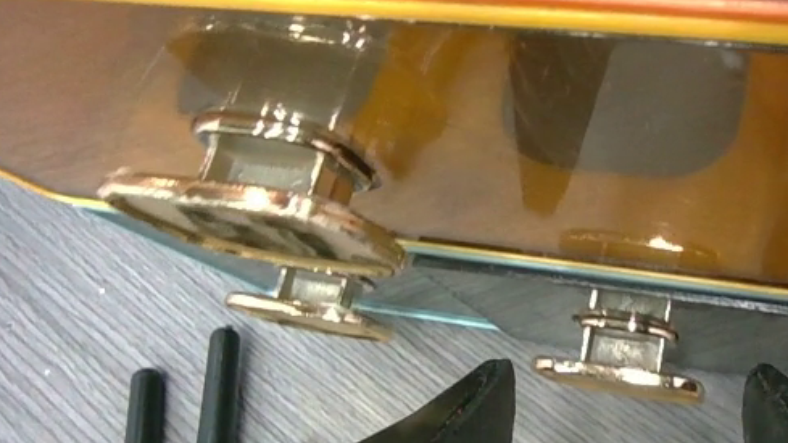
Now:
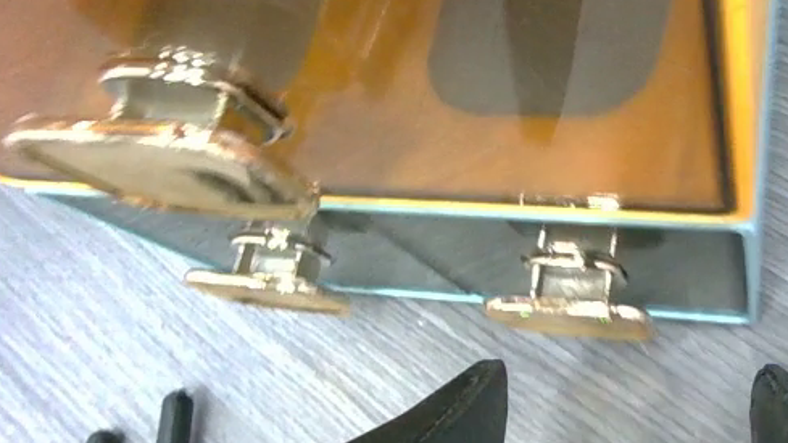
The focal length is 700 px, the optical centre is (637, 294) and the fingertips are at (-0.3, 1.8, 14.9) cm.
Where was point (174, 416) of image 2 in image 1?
[221, 354]
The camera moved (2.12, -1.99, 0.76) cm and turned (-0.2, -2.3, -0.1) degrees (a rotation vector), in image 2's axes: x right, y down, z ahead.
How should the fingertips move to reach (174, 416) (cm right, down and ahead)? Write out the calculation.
Match in image 1: (221, 354)
Lens distortion: small
With the camera's turn undone = (221, 354) rotated by (0.2, 2.3, 0.1) degrees = (258, 350)
Disparity in x = 258 - 174 = 84 px
Pixels from centre = 258 - 637 = -379 px
Depth = (focal length * move right - pixels from centre * move ahead) / disparity = (700 * 2.12 - (-379) * 0.76) / 84 = (1484 - (-288.04)) / 84 = 1772.04 / 84 = 21.1 cm
Right of the camera = (x - centre x) * depth / focal length = (174 - 637) * 21.1 / 700 = -14.0 cm
Down from the camera = (y - centre y) * depth / focal length = (416 - 294) * 21.1 / 700 = 3.7 cm
Offset = (right, down, depth) - fingertips = (-14.0, 3.7, 21.1) - (-0.3, 1.8, 14.9) = (-13.7, 1.9, 6.2) cm
Would the fingertips close on that exact spot? no
